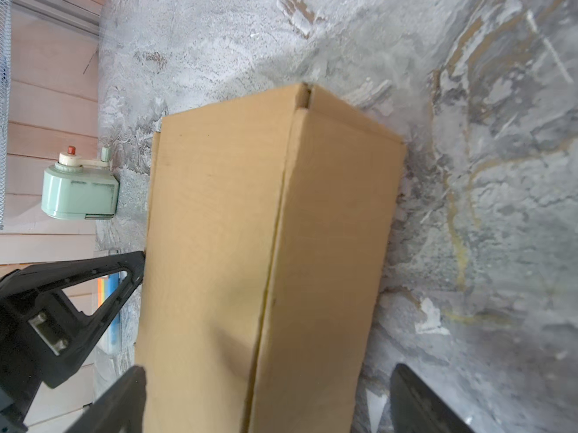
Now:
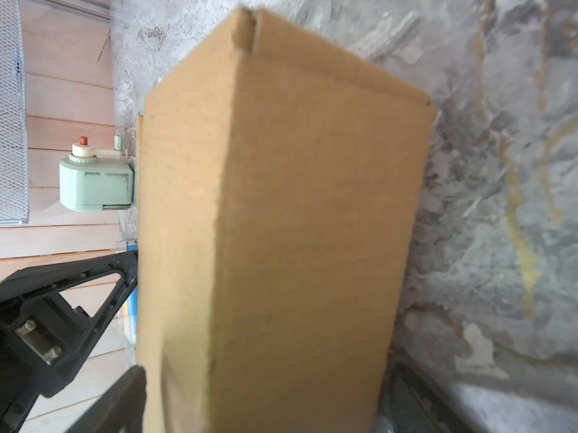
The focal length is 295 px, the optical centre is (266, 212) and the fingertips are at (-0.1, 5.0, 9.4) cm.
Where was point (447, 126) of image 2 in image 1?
[410, 161]
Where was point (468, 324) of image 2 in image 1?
[423, 299]
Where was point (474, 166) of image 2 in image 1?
[427, 189]
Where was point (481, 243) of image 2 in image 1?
[432, 241]
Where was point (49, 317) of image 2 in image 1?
[57, 311]
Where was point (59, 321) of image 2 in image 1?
[66, 315]
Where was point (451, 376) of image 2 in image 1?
[412, 338]
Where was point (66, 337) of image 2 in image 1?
[71, 331]
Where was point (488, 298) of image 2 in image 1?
[436, 279]
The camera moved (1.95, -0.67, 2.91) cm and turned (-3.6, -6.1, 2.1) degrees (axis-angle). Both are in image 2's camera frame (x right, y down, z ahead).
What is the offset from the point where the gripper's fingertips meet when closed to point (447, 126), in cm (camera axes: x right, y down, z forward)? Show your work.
Same point in image 1: (410, 161)
Lens distortion: small
With the camera's turn undone = (410, 161) rotated by (3.6, 6.1, -2.1) degrees = (451, 132)
Shift in y = 132 - 126 = 6 px, too small to triangulate
Depth by eye ≈ 8.5 cm
Right of the camera ≈ 5.3 cm
Down from the camera ≈ -2.3 cm
Offset = (right, down, depth) - fingertips = (5.3, -2.3, 8.5) - (-0.1, 5.0, 9.4) = (5.4, -7.3, -0.9) cm
Between the fingers? no
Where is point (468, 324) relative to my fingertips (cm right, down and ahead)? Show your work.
Same point in image 1: (423, 299)
Lens distortion: small
With the camera's turn undone = (423, 299) rotated by (3.6, 6.1, -2.1) degrees = (466, 278)
Shift in y = 278 - 324 = -46 px
Pixels from centre = 278 - 212 = 66 px
Depth = (focal length · move down - pixels from centre · move ahead) / shift = (295 · (-0.67) - 66 · 2.91) / (-46) = (-197.65 - 192.06) / (-46) = -389.71 / (-46) = 8.5 cm
Right of the camera ≈ 5.8 cm
Down from the camera ≈ 3.0 cm
Offset = (right, down, depth) - fingertips = (5.8, 3.0, 8.5) - (-0.1, 5.0, 9.4) = (5.9, -2.0, -0.9) cm
Between the fingers? no
